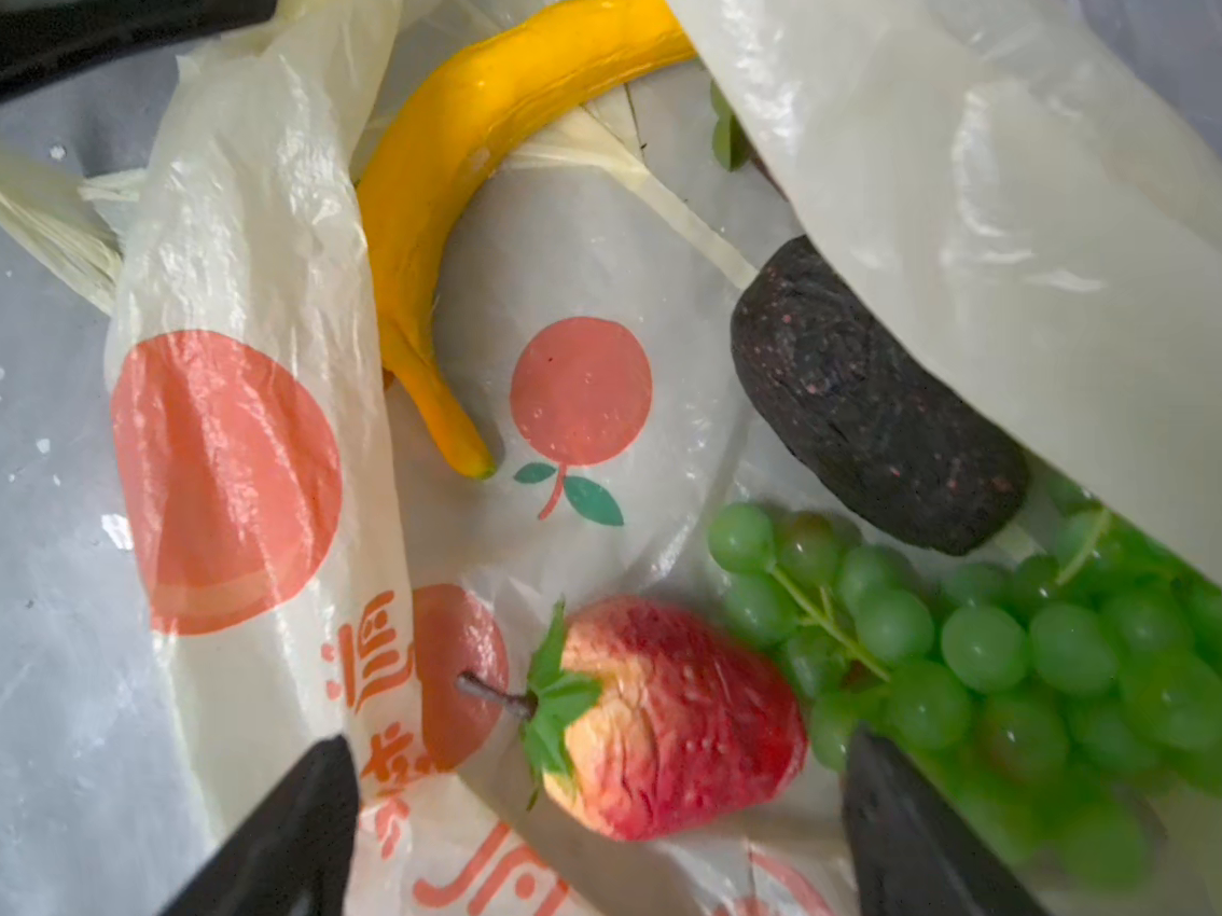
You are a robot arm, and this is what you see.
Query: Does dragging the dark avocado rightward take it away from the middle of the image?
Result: Yes
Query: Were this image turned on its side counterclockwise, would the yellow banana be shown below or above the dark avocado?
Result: Below
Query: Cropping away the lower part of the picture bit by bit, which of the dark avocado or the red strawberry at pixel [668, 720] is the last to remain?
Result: The dark avocado
